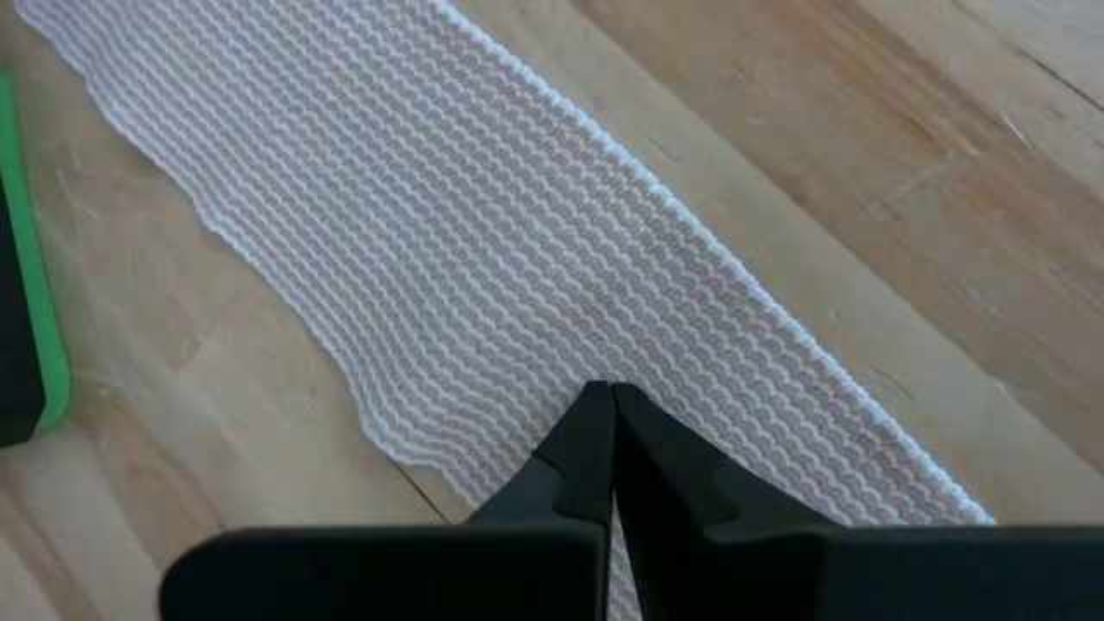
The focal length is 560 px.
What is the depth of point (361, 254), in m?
0.123
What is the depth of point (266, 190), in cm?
12.9
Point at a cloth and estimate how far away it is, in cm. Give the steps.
Position in the image: (495, 268)
Endpoints: (357, 404), (619, 147)
Apparent size = sqrt((619 - 357)**2 + (404 - 147)**2) = 367 px
Actual size ~ 8.0 cm
Depth = focal length * actual size / apparent size = 560 * 8.0 / 367 = 12.2 cm
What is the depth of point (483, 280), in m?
0.115
